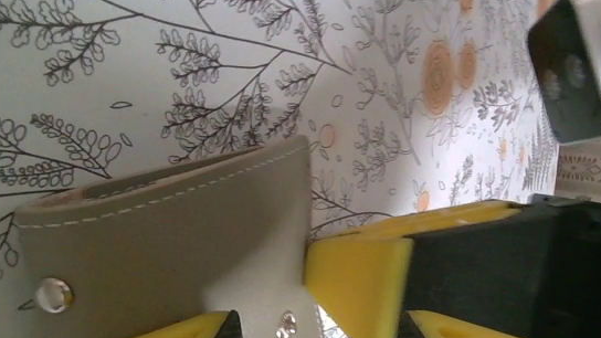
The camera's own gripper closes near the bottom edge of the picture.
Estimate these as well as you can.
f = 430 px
Current distance from fingertips to the metal snap stud @ <54, 296> (inches)?
About 2.1 inches from the metal snap stud @ <54, 296>.
